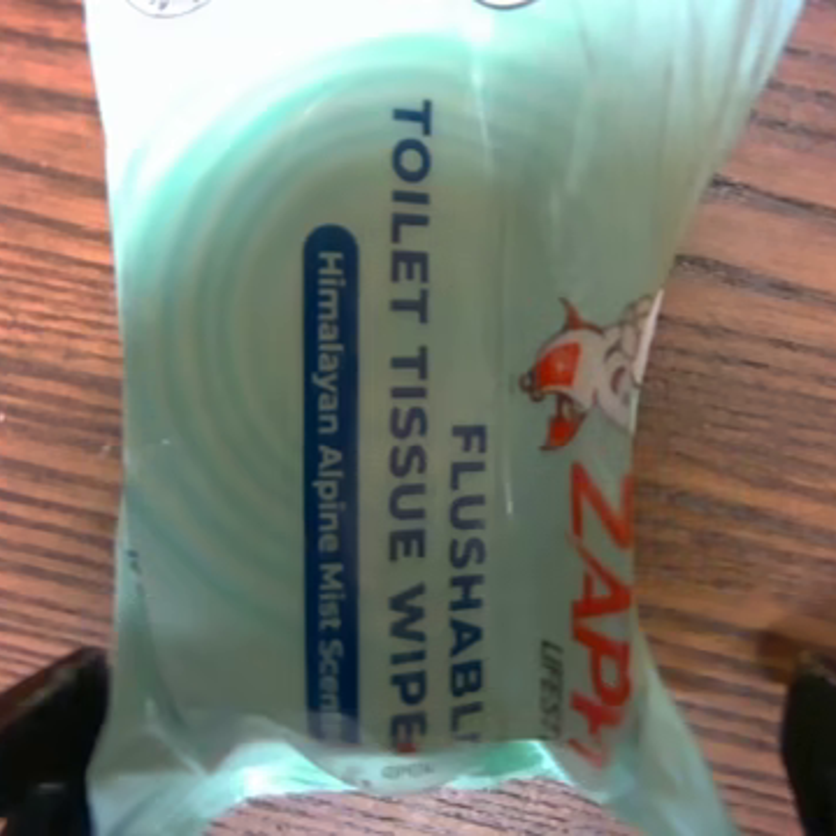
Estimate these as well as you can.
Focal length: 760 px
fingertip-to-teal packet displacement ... left: 0.1 inches, up: 2.5 inches, forward: 0.1 inches
